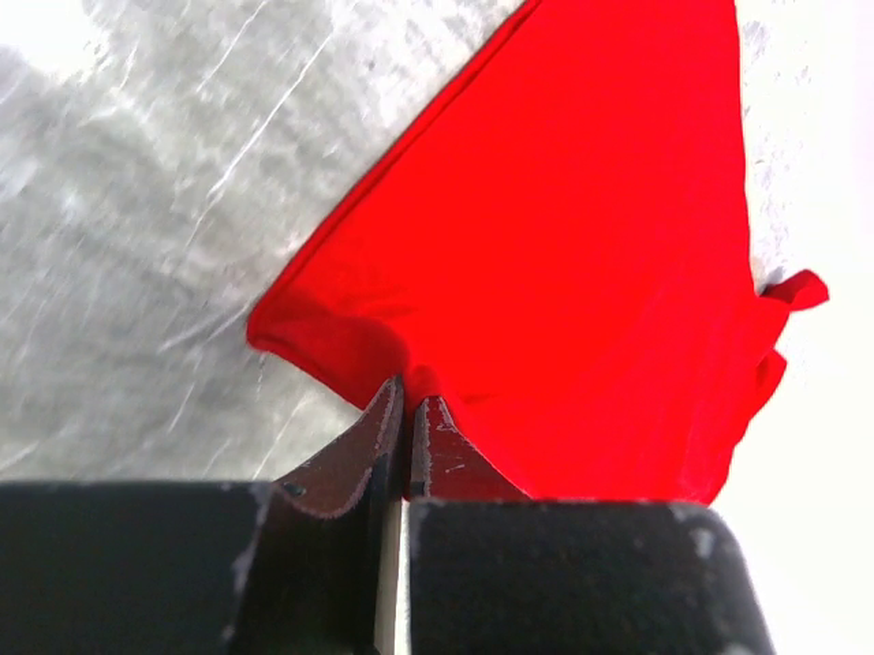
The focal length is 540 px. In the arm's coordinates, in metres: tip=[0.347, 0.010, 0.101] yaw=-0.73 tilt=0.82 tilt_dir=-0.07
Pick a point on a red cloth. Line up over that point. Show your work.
Red cloth: at (538, 258)
Spot straight below the gripper: (276, 304)
Error right in the picture ≈ 0.155 m
Error up in the picture ≈ -0.009 m (as if seen from straight overhead; perspective puts the point's pixel above the landing spot)
Picture right, in the arm's axes = (cos(yaw), sin(yaw)) = (cos(-0.73), sin(-0.73)) = (0.745, -0.667)
Picture up, in the arm's axes = (-sin(yaw), cos(yaw)) = (0.667, 0.745)
Move = error right × picture right + error up × picture up = 0.155 × (0.745, -0.667) + (-0.009) × (0.667, 0.745) = (0.109, -0.110) m
Target = tip + move = (0.347, 0.010) + (0.109, -0.110) = (0.456, -0.100) m
Distance to move = √(0.109² + (-0.110)²) = 0.155 m
Lined up already (within 0.02 m)? 0.155 ≥ 0.02, so no
